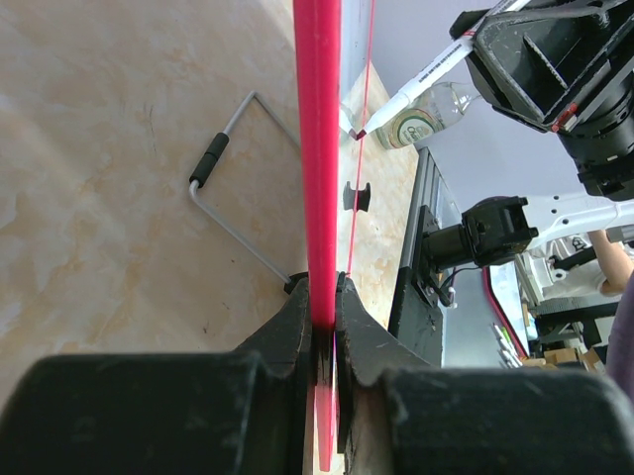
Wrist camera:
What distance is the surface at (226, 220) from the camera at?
Roughly 10.6 inches.
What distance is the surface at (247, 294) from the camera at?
Roughly 10.5 inches.
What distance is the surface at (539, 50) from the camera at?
Roughly 8.9 inches.
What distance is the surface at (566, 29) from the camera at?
Roughly 9.0 inches.
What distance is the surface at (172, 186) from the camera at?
Roughly 9.4 inches.
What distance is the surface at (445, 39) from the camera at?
Roughly 27.5 inches.
